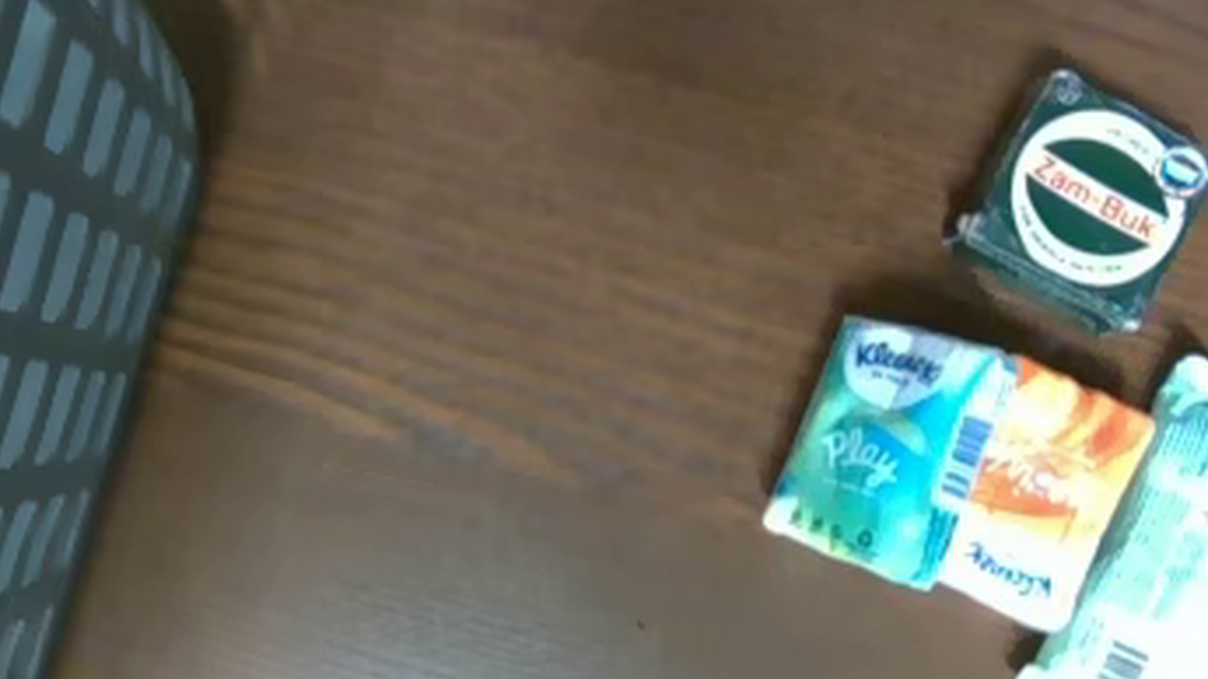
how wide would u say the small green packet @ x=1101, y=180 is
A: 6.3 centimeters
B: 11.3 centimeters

A: 6.3 centimeters

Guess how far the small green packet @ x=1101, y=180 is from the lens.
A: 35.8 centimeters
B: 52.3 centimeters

A: 35.8 centimeters

